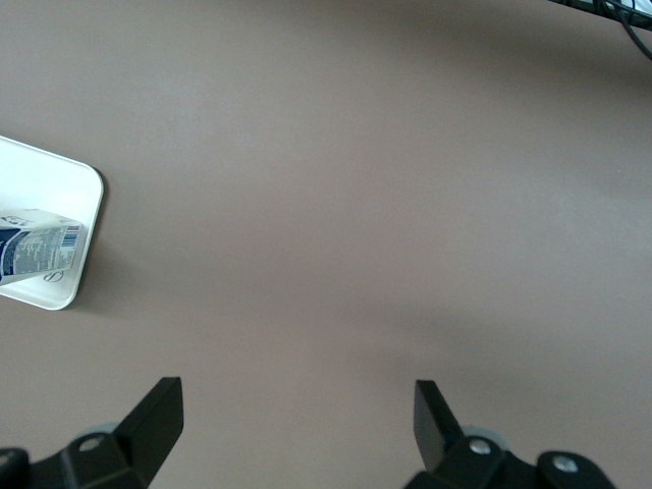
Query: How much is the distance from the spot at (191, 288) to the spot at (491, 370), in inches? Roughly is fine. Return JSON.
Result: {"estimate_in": 18}
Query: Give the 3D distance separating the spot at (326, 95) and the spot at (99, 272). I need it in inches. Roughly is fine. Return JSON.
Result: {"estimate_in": 16}
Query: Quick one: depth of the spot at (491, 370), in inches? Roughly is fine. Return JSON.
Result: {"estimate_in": 23}
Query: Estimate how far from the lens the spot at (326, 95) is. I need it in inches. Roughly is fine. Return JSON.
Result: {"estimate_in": 21}
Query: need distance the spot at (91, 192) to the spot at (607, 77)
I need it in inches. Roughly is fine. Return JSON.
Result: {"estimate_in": 29}
